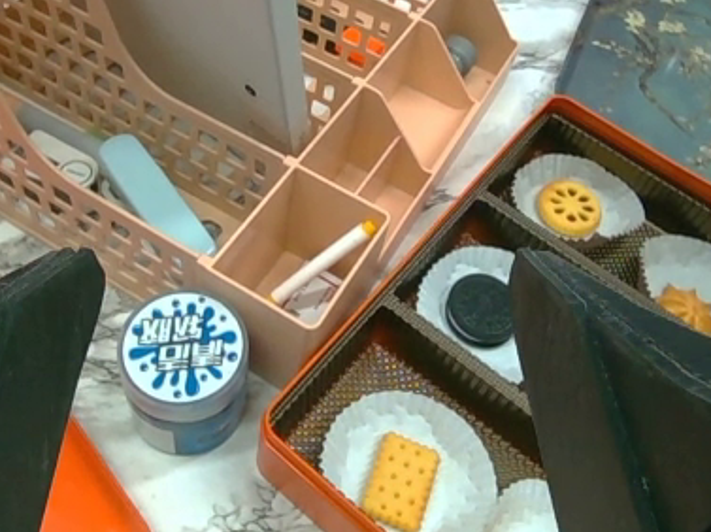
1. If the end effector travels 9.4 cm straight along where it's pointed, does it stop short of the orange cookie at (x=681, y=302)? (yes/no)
Yes.
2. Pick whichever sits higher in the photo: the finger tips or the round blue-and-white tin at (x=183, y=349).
The finger tips.
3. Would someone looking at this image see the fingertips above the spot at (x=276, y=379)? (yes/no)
Yes.
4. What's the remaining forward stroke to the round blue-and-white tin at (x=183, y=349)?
Around 8.6 cm.
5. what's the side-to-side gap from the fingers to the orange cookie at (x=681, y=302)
Right 23.5 cm.
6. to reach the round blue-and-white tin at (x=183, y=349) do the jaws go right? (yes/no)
No.
